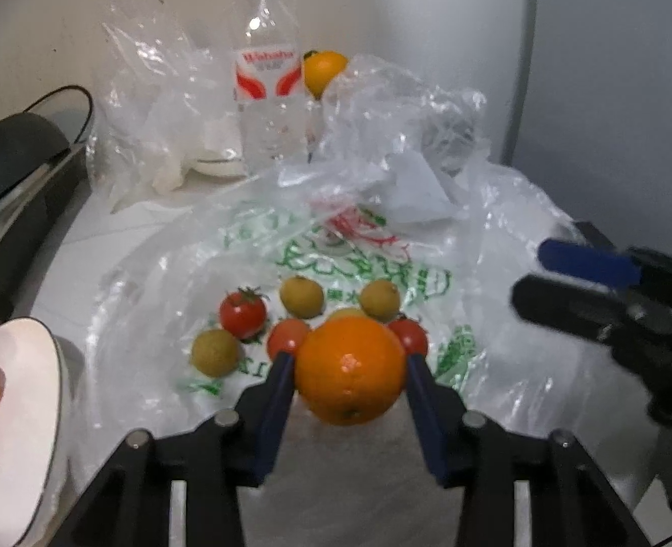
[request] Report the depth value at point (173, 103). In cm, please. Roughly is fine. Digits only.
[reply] 22
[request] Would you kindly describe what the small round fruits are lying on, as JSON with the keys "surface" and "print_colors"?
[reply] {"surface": "clear plastic bag", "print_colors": ["green", "red"]}
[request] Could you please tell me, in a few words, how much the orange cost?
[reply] Sorry, I can't tell its price.
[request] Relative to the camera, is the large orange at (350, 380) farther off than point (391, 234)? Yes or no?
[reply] No
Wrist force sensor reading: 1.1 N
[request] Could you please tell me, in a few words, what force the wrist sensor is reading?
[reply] It reads 1.1 N.
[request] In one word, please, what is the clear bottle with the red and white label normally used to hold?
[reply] Drinks
